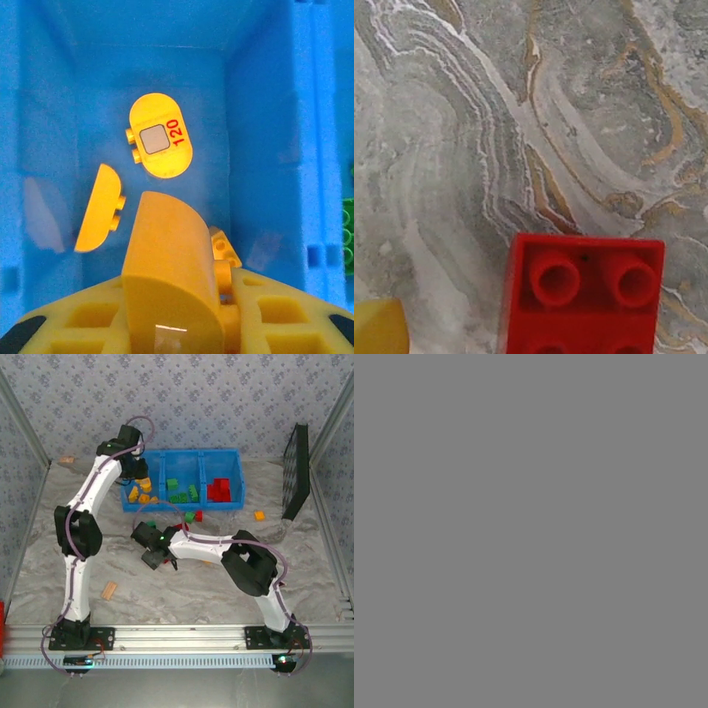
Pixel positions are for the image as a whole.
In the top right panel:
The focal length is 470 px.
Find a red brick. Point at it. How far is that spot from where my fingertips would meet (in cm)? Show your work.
Where the fingertips would meet: at (583, 319), depth ~ 9.3 cm
Red brick: at (578, 334), depth ~ 9.6 cm
Ahead = object depth - fingertip depth = 9.6 - 9.3 = 0.3 cm
Right of the fingertips ~ -0.1 cm
Down from the fingertips ~ 0.4 cm
Total distance = sqrt(ahead**2 + right**2 + down**2) = sqrt(0.3**2 + (-0.1)**2 + 0.4**2) = 0.5 cm
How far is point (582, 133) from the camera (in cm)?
11.4
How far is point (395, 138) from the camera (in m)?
0.104
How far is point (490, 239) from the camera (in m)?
0.110
